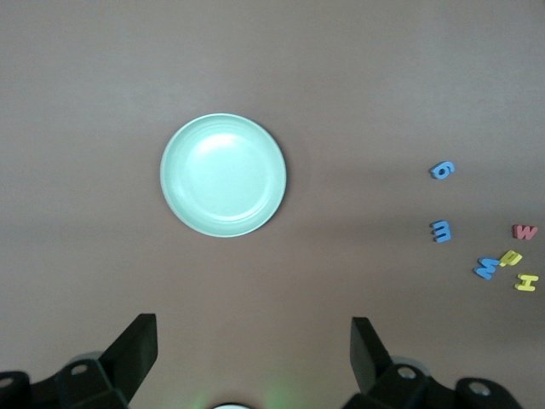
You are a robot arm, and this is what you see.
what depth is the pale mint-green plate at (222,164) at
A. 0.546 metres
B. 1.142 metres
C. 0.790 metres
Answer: A. 0.546 metres
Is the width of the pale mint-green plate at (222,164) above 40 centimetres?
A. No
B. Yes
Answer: A. No
